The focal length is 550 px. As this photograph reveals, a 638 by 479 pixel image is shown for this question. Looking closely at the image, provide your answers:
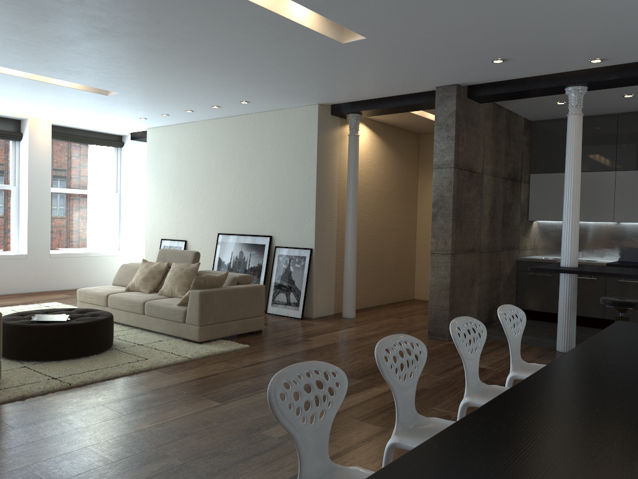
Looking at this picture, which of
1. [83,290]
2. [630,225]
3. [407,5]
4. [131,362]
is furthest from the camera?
[630,225]

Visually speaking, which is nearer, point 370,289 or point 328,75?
point 328,75

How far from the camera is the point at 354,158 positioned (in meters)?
7.83

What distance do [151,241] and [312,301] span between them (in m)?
3.86

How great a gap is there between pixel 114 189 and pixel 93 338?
6522 millimetres

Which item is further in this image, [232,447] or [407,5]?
[407,5]

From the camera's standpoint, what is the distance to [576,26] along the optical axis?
14.7 feet

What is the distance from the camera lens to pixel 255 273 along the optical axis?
27.2 feet

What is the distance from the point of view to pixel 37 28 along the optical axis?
16.0ft

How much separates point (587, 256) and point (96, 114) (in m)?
7.99

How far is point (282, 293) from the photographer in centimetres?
793

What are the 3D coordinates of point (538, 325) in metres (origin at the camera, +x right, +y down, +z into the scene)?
(3.06, 1.20, 7.72)

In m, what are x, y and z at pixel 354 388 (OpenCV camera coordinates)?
(0.29, 1.22, 4.54)

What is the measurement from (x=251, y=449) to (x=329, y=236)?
16.1 feet

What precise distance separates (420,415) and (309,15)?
349 cm

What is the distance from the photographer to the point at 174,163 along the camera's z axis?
967 cm

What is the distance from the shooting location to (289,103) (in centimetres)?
772

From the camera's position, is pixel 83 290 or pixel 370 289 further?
pixel 370 289

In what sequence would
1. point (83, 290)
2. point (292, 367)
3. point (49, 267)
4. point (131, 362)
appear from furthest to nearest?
1. point (49, 267)
2. point (83, 290)
3. point (131, 362)
4. point (292, 367)

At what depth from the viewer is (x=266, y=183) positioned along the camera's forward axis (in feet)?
27.2

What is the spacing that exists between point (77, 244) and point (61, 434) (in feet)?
25.7

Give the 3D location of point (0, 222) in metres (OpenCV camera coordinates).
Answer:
(-5.46, -0.28, 9.48)

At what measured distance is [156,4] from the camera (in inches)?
168
